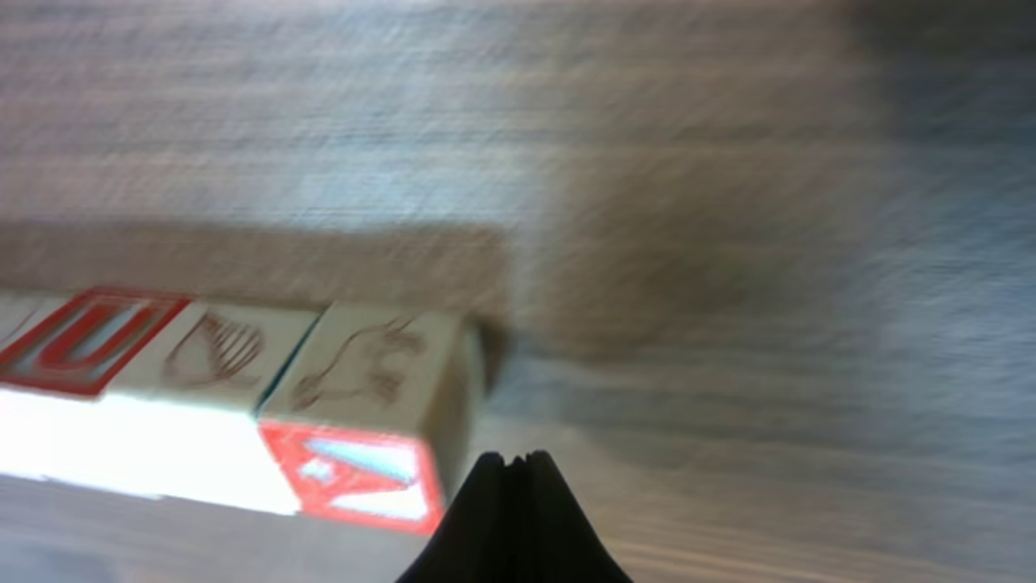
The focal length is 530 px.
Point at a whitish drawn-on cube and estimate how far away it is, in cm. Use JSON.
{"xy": [365, 415], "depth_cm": 8.4}
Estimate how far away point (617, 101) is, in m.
0.072
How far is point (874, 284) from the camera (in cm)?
8.2
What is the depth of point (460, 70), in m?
0.073
